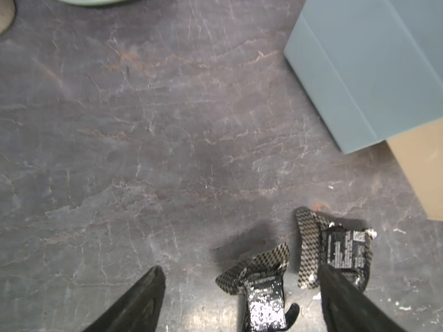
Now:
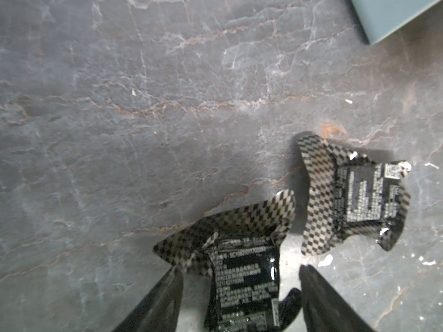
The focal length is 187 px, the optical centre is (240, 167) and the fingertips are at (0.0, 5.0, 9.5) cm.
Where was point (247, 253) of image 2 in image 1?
[264, 280]
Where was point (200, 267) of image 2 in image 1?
[238, 290]
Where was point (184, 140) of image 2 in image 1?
[230, 211]
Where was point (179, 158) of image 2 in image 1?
[227, 222]
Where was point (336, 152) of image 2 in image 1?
[321, 221]
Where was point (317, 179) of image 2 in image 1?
[307, 239]
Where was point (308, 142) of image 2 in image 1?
[302, 214]
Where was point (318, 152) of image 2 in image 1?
[308, 221]
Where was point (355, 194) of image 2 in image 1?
[332, 250]
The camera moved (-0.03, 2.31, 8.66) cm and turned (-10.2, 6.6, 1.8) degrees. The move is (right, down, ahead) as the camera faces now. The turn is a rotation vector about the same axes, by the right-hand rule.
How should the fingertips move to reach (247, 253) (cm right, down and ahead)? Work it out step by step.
In image 1: (264, 280)
Lens distortion: small, but non-square pixels can throw off triangulation
Depth ≈ 9.3 cm
Right of the camera ≈ 0.3 cm
Down from the camera ≈ 4.0 cm
From the fingertips = (right, down, depth) - fingertips = (0.3, 4.0, 9.3) - (0.0, 5.0, 9.5) = (0.3, -1.0, -0.2) cm
Between the fingers? maybe
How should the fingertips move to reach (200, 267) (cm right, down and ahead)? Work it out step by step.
In image 1: (238, 290)
Lens distortion: small, but non-square pixels can throw off triangulation
Depth ≈ 9.4 cm
Right of the camera ≈ -2.0 cm
Down from the camera ≈ 4.7 cm
From the fingertips = (right, down, depth) - fingertips = (-2.0, 4.7, 9.4) - (0.0, 5.0, 9.5) = (-2.0, -0.3, -0.1) cm
Between the fingers? maybe
